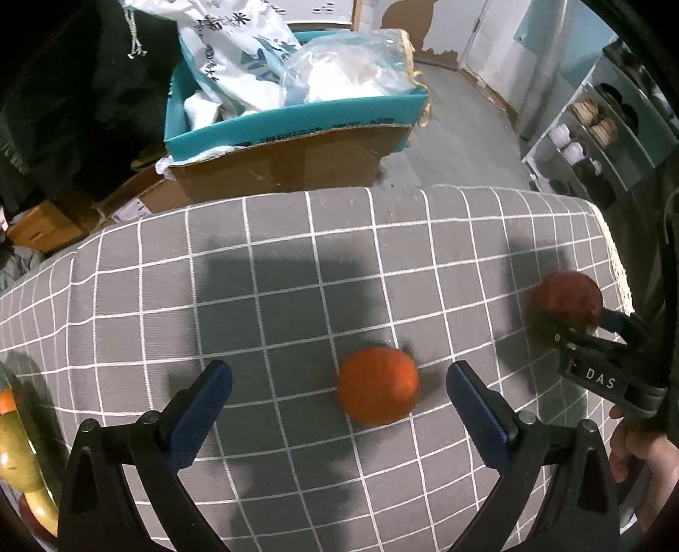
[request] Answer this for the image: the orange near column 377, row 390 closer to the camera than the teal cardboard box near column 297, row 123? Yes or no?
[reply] yes
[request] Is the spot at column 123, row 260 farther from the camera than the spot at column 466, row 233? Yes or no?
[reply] no
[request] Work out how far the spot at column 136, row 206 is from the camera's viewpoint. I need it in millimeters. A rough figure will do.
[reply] 400
